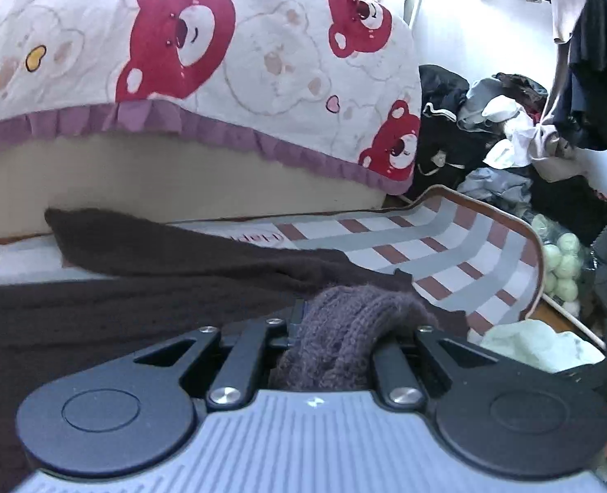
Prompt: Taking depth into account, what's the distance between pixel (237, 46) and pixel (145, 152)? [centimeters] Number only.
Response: 24.0

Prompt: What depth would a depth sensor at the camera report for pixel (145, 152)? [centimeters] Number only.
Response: 45.8

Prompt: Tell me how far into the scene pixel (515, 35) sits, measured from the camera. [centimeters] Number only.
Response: 77.1

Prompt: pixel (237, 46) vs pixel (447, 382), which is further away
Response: pixel (237, 46)

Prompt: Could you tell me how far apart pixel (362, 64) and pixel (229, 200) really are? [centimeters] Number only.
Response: 42.5

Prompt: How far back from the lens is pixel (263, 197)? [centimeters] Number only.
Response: 65.6

